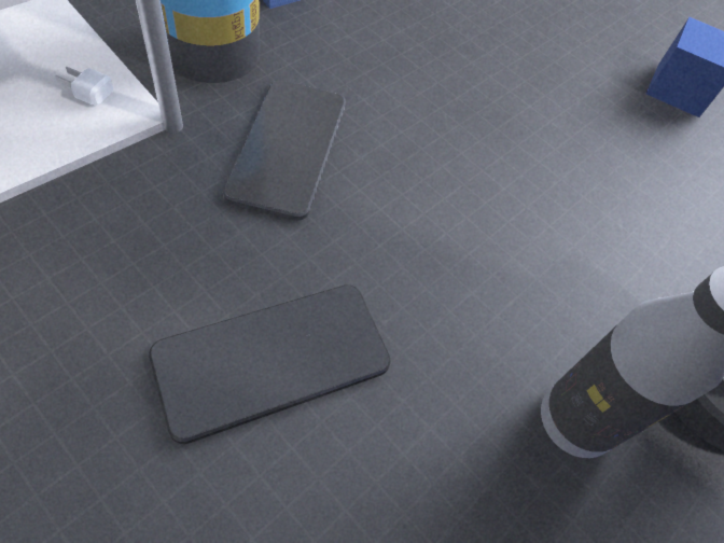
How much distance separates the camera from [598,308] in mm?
463

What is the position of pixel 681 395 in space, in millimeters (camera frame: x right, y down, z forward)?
(160, 62, 299)

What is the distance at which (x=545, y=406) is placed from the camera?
40.5 cm

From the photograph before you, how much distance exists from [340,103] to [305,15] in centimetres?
13.7

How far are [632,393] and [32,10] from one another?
58.5cm

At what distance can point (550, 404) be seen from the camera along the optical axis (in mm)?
398

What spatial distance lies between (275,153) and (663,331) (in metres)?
0.325

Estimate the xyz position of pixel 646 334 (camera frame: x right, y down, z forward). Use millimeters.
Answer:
(143, 32, 299)

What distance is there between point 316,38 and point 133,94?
18.7 cm

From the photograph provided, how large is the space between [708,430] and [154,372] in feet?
1.212

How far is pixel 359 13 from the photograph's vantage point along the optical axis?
621mm

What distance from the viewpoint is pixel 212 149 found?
0.502 m

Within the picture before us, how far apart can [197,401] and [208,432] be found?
21 mm

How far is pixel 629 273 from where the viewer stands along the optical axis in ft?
1.590

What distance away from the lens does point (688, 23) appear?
0.583 m

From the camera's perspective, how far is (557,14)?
2.173 feet

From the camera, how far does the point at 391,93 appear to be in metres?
0.563

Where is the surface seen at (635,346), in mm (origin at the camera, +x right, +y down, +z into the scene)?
(139, 38, 304)
